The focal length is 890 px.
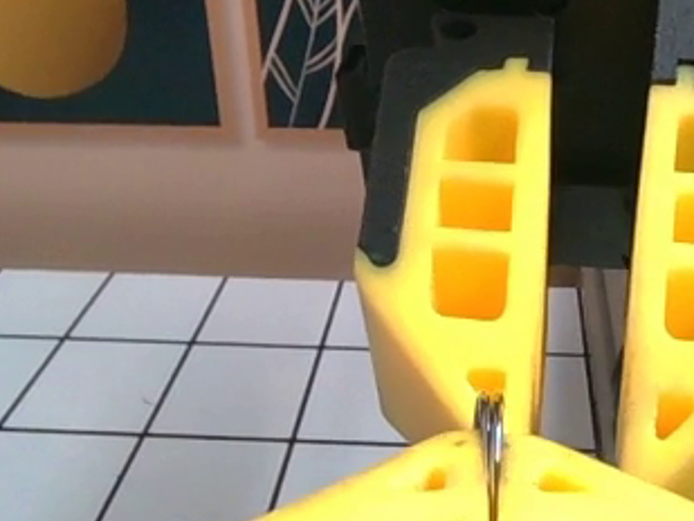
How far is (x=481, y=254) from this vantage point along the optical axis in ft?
0.404

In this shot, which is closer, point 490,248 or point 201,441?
point 490,248

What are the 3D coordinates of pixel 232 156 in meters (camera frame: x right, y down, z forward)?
(-0.100, -0.094, 0.805)

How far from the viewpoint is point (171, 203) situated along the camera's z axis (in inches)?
32.92

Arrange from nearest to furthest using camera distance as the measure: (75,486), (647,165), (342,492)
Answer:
(342,492) < (647,165) < (75,486)

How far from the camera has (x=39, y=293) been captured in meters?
0.785

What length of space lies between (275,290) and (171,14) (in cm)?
24.6

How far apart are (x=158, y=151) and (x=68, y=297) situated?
5.72 inches

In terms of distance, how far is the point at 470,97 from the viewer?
13.5cm

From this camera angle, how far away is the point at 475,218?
131 millimetres

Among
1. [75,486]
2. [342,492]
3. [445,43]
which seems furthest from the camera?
[75,486]

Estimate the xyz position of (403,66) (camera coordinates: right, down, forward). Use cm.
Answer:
(0.9, -3.1, 14.1)

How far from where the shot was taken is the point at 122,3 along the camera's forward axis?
0.752 metres

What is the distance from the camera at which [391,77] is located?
0.140 m

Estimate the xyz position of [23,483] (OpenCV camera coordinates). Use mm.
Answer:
(-196, 135, 598)

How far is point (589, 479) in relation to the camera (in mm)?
80

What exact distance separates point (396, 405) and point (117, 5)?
694mm

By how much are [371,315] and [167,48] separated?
686 millimetres

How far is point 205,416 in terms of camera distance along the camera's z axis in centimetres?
63.8

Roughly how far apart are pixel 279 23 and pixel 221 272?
24.7 centimetres

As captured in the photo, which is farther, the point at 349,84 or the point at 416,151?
the point at 349,84

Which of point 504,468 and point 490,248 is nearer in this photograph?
point 504,468
